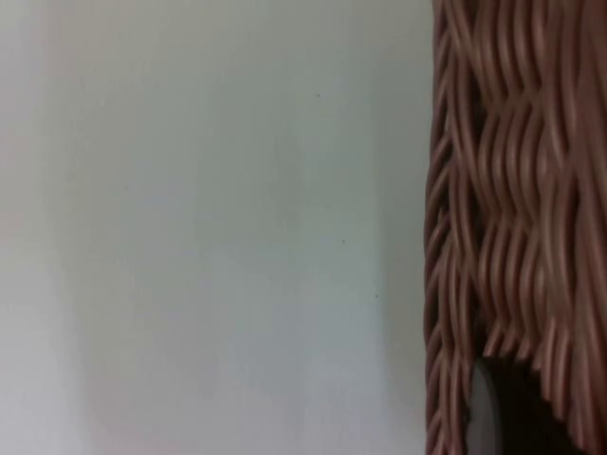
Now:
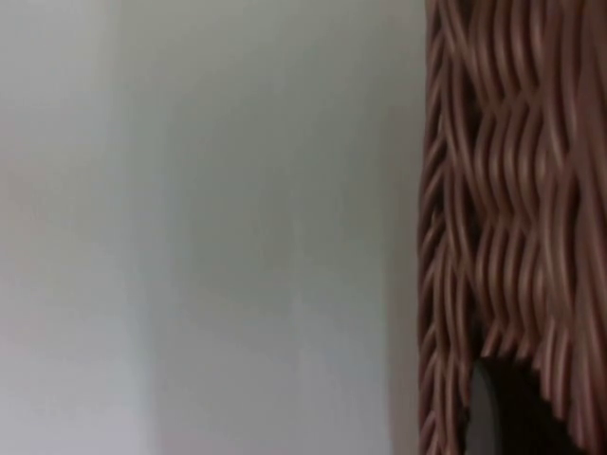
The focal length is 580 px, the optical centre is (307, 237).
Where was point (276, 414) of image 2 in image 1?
[221, 231]
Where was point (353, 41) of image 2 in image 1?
out of view
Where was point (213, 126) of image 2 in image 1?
out of view
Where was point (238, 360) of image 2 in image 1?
[189, 181]
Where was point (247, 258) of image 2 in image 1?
[196, 97]
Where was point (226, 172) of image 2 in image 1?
[179, 22]
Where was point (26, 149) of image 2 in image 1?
out of view
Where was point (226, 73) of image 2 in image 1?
out of view
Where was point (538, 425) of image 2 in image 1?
on the gripper
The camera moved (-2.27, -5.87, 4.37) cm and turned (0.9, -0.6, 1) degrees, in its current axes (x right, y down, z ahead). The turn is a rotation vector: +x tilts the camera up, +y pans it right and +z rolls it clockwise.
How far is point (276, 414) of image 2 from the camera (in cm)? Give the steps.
Same point in image 1: (221, 231)
Lens distortion: small
With the camera's turn undone = (221, 231) rotated by (-0.9, 0.6, -1) degrees = (227, 242)
Parallax in y = 242 - 414 = -172 px
Pixels from centre = 242 - 237 = 5 px
Depth = (focal length * move down - pixels from centre * move ahead) / parallax = (580 * (-5.87) - 5 * 4.37) / (-172) = (-3404.6 - 21.85) / (-172) = -3426.45 / (-172) = 19.9 cm
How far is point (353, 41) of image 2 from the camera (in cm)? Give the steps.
Same point in image 1: out of view, so can't triangulate
Depth: about 20.1 cm
